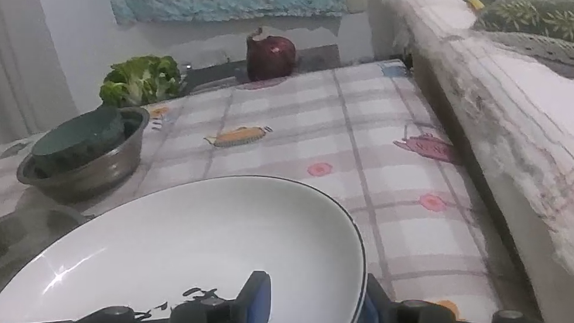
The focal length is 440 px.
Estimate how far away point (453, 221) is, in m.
0.308
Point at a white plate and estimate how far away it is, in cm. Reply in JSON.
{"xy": [208, 233], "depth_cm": 20.0}
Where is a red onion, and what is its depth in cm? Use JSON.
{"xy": [270, 58], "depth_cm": 73.2}
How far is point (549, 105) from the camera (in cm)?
30.7
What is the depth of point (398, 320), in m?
0.097
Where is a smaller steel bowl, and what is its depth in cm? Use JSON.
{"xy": [114, 167], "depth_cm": 40.9}
